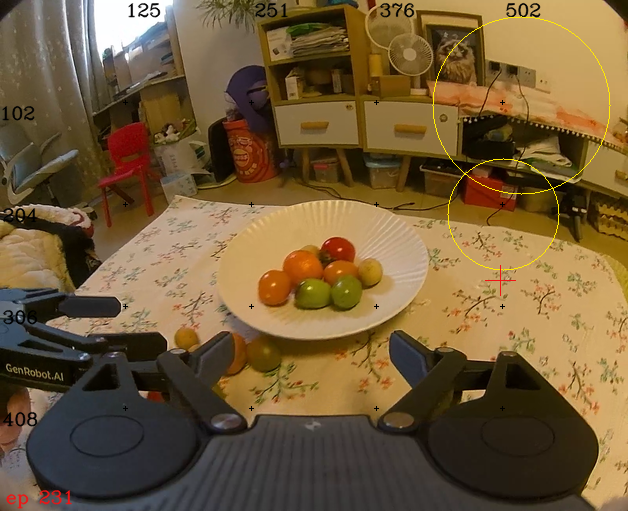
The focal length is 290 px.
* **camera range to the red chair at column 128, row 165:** 134 centimetres
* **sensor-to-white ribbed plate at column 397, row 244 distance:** 30 centimetres
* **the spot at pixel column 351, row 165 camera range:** 123 centimetres
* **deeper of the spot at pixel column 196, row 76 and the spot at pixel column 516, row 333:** The spot at pixel column 196, row 76
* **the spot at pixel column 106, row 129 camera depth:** 163 centimetres
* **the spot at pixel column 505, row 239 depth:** 31 centimetres
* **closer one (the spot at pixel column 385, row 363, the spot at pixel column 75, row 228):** The spot at pixel column 385, row 363
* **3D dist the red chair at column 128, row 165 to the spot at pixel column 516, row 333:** 177 centimetres
